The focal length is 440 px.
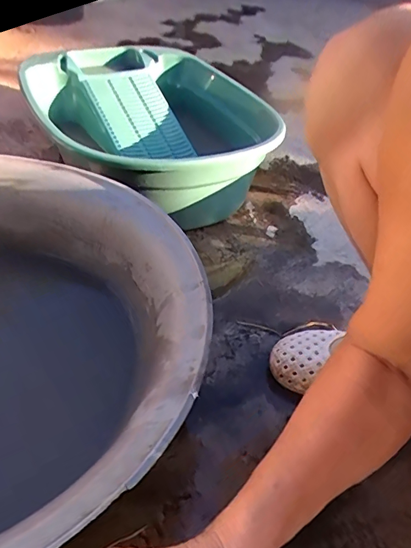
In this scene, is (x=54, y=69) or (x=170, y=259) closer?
(x=170, y=259)

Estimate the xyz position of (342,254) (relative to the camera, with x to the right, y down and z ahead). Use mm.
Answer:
(250, -36, 796)

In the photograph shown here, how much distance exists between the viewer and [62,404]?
708 millimetres

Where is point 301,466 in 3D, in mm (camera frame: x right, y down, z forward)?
(64, 129, 292)

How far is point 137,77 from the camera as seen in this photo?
3.443ft

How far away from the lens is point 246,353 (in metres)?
0.608

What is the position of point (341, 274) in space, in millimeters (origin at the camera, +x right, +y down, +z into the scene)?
(234, 1, 750)

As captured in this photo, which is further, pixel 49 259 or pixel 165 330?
pixel 49 259

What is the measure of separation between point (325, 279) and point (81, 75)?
2.404 ft

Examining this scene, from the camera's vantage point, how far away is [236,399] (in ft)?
1.821

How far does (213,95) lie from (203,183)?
0.600m

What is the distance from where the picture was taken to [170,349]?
408 mm

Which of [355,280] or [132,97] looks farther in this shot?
[132,97]

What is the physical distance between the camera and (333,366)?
0.346 metres

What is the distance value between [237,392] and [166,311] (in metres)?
0.177

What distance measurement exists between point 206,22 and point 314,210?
191.2cm

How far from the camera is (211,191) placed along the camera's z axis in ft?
2.402

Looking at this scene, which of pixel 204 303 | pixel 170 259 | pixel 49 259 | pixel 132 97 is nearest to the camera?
pixel 204 303

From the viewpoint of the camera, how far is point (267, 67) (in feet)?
5.718

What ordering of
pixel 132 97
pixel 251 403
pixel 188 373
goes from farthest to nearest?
1. pixel 132 97
2. pixel 251 403
3. pixel 188 373

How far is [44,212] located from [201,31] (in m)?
2.024

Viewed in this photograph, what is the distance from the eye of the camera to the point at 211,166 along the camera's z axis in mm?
688

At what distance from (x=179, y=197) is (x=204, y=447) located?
0.390 metres
